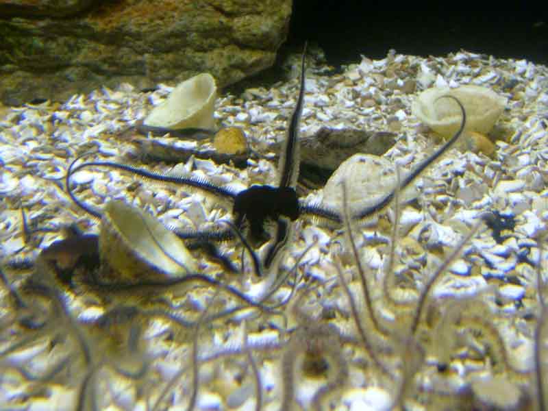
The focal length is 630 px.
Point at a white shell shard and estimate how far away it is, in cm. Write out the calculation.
Pixel: (140, 246)
Endpoints: (101, 224), (194, 271)
Span in the image = sqrt((194 - 101)^2 + (271 - 224)^2) = 104 px
Real span ≈ 4.0 cm
Distance from the camera = focal length * real span / span in the image = 630 * 4.0 / 104 = 24.2 cm
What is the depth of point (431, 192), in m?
0.293
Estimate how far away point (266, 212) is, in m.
0.253
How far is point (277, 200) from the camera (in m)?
0.254
